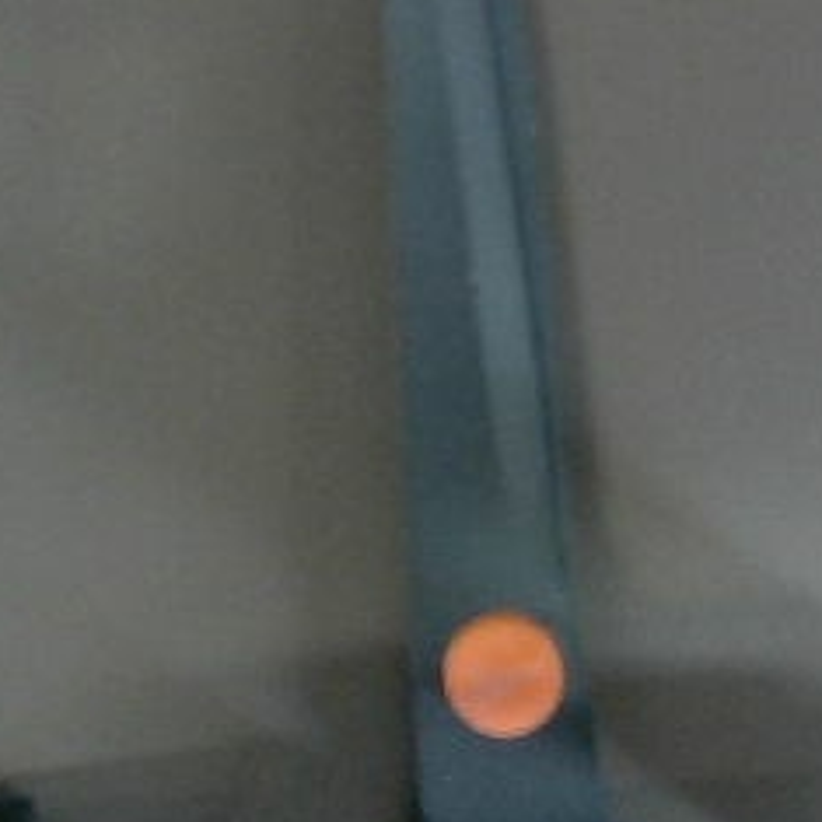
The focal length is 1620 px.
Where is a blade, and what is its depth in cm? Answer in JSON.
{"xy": [512, 806], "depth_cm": 13.7}
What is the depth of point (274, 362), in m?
0.140
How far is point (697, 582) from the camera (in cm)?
14.2
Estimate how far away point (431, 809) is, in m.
0.138
